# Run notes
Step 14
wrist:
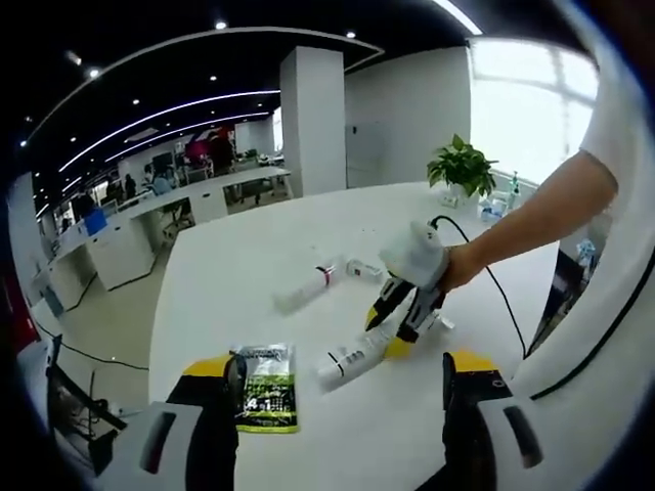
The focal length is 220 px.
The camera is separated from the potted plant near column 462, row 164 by 82.5 centimeters.
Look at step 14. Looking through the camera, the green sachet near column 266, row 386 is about 27.1 centimeters away.
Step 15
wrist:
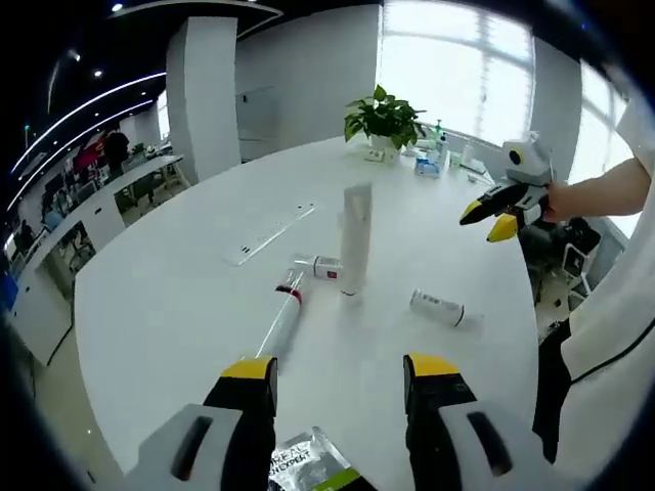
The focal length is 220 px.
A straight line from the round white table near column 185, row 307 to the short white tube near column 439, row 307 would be 40.8 centimeters long.
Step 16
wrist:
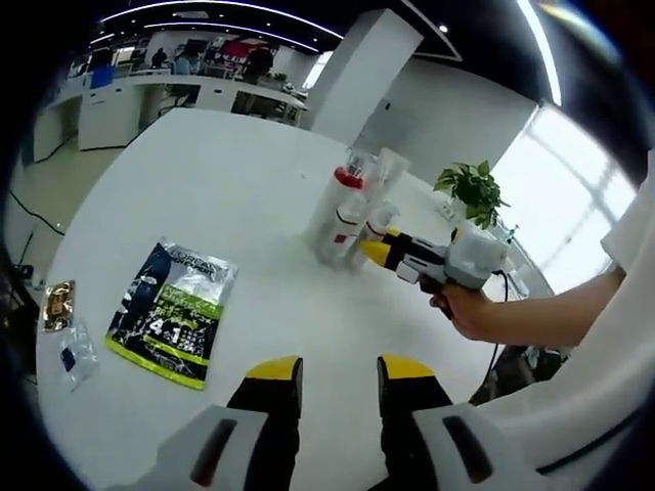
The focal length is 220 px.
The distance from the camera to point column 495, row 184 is 81.9 centimeters.
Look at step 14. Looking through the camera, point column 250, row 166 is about 314.9 centimeters away.
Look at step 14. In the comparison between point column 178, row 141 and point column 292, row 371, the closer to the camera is point column 292, row 371.
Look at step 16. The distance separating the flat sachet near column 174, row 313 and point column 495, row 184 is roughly 123.4 centimeters.
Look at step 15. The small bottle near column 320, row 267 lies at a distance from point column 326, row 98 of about 259.4 centimeters.
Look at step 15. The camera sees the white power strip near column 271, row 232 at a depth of 46.1 centimeters.
